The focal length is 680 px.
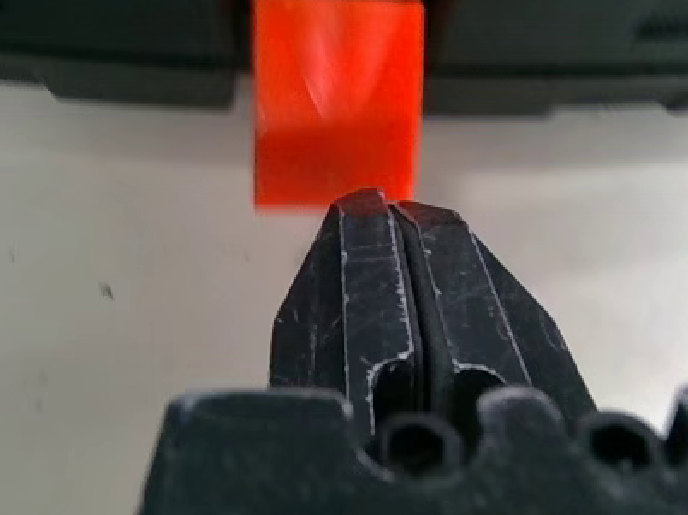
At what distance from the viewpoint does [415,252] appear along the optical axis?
81 millimetres

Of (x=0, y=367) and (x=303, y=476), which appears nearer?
(x=303, y=476)

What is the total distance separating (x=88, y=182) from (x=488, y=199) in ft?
0.272

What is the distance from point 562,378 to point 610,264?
0.266ft

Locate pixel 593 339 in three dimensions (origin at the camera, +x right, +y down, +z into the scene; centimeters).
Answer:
(4.9, 1.6, 13.5)

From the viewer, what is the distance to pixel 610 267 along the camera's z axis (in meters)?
0.139

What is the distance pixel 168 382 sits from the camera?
5.28 inches

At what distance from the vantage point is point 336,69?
0.350 feet

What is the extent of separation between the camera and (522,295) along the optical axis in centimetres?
7.6

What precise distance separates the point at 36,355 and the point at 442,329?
0.095 meters

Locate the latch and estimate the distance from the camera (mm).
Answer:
(336, 96), 109 mm

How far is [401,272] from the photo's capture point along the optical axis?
77mm

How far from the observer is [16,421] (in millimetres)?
130

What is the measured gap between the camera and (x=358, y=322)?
0.230 ft

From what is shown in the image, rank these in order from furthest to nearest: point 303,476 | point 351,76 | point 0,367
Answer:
1. point 0,367
2. point 351,76
3. point 303,476

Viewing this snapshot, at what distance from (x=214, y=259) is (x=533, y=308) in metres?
0.080

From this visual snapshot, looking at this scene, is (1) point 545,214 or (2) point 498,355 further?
(1) point 545,214

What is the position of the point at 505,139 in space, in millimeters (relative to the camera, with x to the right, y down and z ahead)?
(33, -24, 138)
